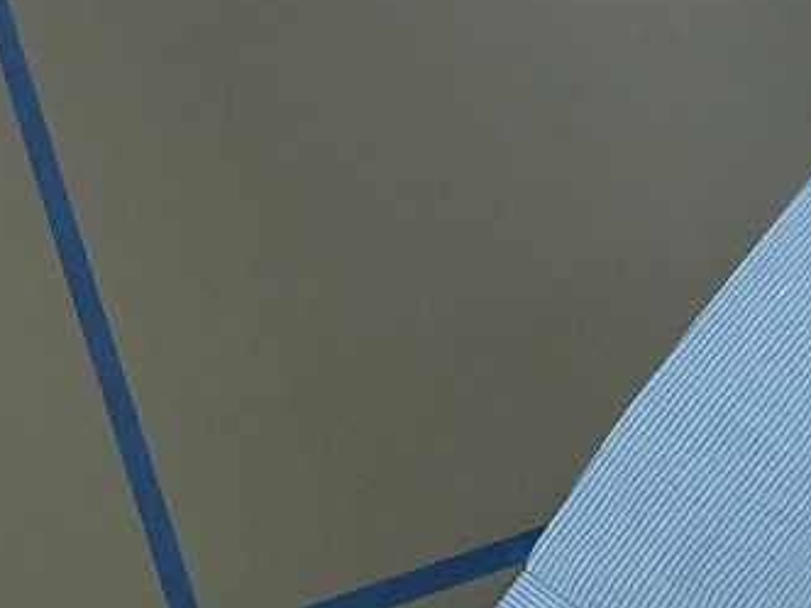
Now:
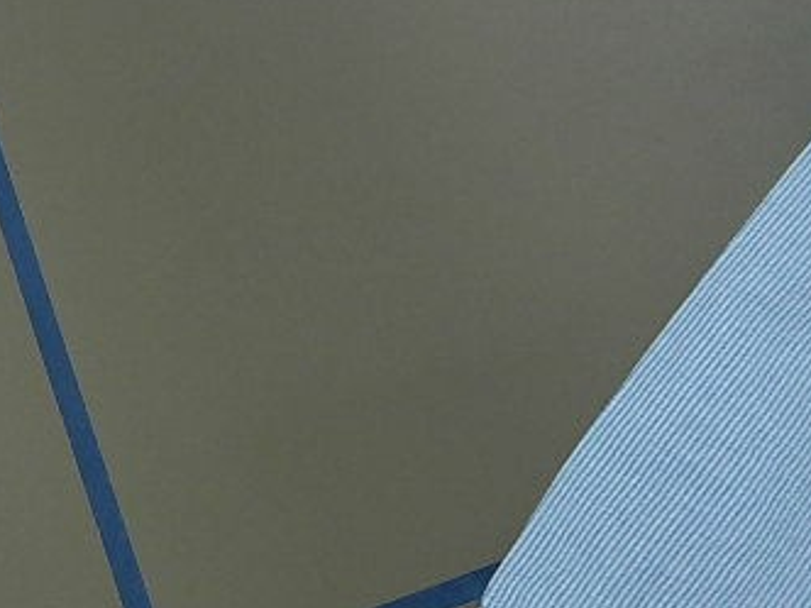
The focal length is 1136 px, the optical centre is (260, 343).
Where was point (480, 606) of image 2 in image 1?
[524, 570]
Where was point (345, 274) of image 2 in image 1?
[390, 225]
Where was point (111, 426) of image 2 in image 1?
[144, 376]
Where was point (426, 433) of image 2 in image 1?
[471, 391]
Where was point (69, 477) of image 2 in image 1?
[100, 428]
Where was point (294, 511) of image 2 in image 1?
[333, 468]
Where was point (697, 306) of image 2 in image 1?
[757, 266]
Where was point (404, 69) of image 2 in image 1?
[455, 13]
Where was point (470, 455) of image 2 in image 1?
[517, 415]
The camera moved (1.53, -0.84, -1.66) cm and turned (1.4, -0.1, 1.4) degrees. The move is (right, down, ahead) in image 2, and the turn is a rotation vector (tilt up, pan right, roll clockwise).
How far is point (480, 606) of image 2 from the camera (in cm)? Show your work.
Same point in image 1: (524, 570)
Lens distortion: small
Without the rotation = (524, 570) rotated by (-1.4, 0.1, -1.4) degrees = (533, 593)
Parallax in x = 533 - 480 = 53 px
Pixels from centre = 533 - 260 = 273 px
Depth = (focal length * move right - pixels from centre * move ahead) / parallax = (1136 * 1.53 - 273 * (-1.66)) / 53 = (1738.08 - (-453.18)) / 53 = 2191.26 / 53 = 41.3 cm
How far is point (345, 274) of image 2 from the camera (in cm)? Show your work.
Same point in image 1: (390, 225)
Lens distortion: small
Without the rotation = (390, 225) rotated by (-1.4, 0.1, -1.4) degrees = (389, 250)
Parallax in x = 389 - 345 = 44 px
Pixels from centre = 389 - 260 = 129 px
Depth = (focal length * move right - pixels from centre * move ahead) / parallax = (1136 * 1.53 - 129 * (-1.66)) / 44 = (1738.08 - (-214.14)) / 44 = 1952.22 / 44 = 44.4 cm
